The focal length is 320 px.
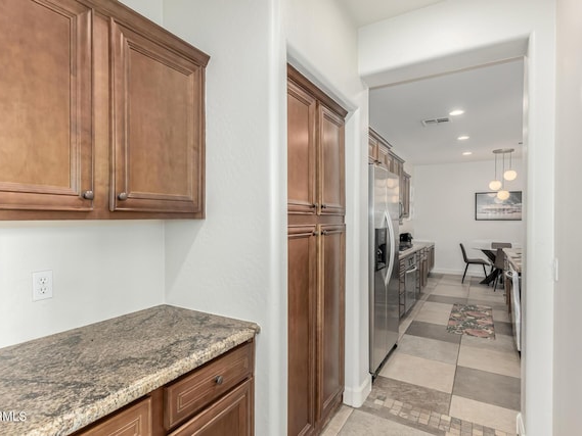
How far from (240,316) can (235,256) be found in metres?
0.29

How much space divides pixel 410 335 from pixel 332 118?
2.89 meters

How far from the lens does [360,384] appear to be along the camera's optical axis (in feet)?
8.09

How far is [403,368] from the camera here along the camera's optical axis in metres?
3.05

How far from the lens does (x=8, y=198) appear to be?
0.94m

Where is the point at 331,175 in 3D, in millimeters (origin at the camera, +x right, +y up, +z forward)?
(284, 300, 2252)

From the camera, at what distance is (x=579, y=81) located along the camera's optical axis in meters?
1.39

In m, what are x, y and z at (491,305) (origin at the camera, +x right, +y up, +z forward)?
(3.16, -1.39, 5.16)

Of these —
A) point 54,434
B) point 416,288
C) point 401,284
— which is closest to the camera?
point 54,434

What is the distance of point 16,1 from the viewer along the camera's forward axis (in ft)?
3.20

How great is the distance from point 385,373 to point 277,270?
209cm

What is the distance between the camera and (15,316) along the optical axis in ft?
3.93

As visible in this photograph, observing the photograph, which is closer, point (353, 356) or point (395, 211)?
point (353, 356)

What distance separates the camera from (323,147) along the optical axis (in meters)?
2.12

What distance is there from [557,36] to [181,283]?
244 centimetres

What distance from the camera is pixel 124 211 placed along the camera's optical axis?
4.15 feet

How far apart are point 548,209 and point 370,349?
168 cm

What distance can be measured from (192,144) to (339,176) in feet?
3.81

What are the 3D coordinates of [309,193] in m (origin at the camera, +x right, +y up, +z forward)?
(0.11, 0.15, 1.96)

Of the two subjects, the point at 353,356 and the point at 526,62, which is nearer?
the point at 526,62

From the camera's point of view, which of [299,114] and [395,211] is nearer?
[299,114]

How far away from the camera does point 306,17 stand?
173 centimetres

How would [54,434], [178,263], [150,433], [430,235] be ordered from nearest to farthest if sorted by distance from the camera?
[54,434] < [150,433] < [178,263] < [430,235]
